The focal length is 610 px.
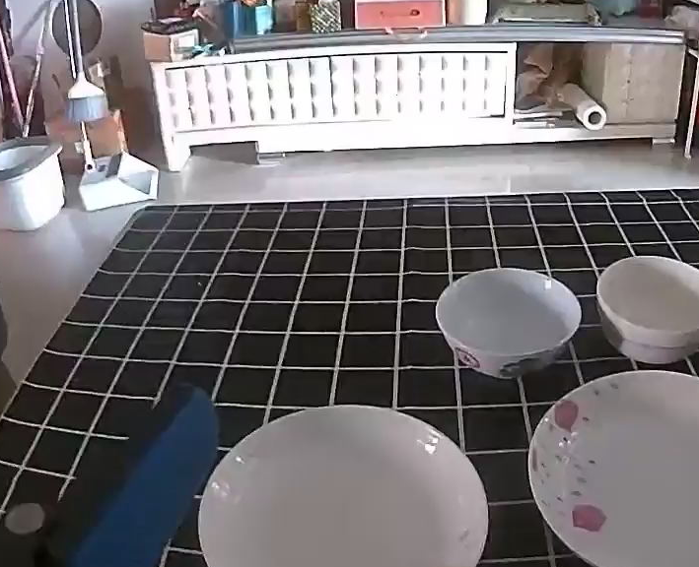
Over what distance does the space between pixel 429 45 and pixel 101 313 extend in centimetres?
141.1

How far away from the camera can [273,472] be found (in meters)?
0.398

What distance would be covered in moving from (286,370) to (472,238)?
0.893ft

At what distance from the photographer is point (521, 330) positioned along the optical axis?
0.497 metres

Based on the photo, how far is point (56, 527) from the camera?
8.5 centimetres

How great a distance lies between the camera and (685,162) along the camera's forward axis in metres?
1.750

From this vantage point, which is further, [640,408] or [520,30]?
[520,30]

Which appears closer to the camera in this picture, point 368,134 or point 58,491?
point 58,491

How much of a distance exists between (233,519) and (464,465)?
15.4cm

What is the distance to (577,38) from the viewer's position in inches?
64.66

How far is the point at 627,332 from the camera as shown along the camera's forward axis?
1.433ft

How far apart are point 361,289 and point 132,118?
6.042ft

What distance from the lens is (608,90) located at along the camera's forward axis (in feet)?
5.819

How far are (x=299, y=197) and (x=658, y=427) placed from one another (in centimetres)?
144.4

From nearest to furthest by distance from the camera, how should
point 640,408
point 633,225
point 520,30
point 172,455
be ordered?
1. point 172,455
2. point 640,408
3. point 633,225
4. point 520,30

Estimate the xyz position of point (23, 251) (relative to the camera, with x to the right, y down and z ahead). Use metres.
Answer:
(-0.975, -0.063, 1.603)

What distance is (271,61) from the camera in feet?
5.740

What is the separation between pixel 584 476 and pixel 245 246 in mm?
449

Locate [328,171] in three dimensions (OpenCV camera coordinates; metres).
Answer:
(-0.068, -0.346, 1.868)

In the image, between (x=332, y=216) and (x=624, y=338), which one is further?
(x=332, y=216)

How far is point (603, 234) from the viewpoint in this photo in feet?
2.117

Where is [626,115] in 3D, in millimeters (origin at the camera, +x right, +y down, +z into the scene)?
(919, -558, 1809)

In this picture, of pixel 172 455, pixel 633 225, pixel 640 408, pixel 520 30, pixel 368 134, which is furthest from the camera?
pixel 368 134
